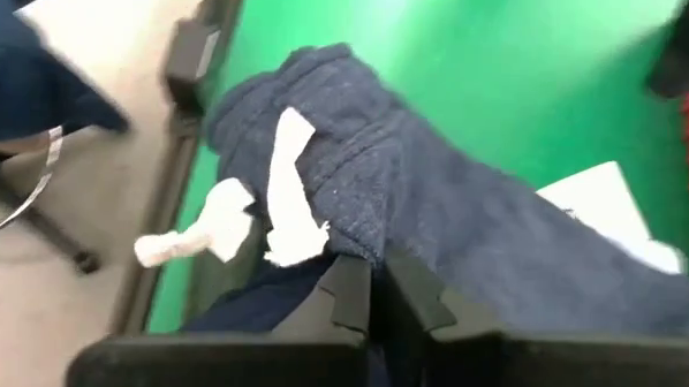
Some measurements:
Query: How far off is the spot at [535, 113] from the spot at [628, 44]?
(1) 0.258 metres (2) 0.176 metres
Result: (2) 0.176 metres
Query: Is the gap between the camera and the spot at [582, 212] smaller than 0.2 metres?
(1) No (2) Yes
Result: (1) No
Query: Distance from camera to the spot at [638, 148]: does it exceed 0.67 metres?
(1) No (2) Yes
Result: (1) No
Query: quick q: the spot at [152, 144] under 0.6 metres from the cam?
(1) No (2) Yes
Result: (1) No
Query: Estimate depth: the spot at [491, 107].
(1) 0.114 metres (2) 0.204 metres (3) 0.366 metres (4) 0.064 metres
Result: (3) 0.366 metres
